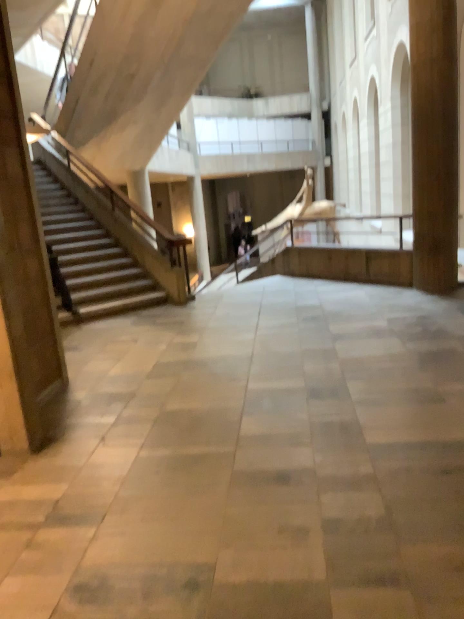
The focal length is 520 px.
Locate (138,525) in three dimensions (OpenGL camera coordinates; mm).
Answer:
(-447, -1064, -2482)

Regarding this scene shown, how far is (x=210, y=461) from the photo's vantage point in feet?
9.90

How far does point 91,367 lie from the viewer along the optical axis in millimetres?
4805

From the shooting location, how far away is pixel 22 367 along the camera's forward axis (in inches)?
126

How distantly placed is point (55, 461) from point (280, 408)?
4.97ft

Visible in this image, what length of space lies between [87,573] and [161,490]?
0.63m

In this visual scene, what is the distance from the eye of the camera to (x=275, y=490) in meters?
2.67

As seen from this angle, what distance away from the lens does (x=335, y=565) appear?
83.1 inches

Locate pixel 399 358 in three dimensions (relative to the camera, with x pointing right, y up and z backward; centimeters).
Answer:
(143, -47, -441)

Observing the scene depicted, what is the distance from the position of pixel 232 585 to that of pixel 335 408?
1715mm

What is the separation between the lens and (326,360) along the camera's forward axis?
180 inches

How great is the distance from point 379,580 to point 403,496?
0.59 m

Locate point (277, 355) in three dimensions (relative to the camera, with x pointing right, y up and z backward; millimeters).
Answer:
(437, -491, -4816)

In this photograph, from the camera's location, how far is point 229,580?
2.08 m

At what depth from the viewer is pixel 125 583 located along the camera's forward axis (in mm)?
2119

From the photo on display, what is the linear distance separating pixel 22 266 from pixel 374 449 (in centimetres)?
270

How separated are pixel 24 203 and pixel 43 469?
81.5 inches

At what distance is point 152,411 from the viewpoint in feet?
12.5
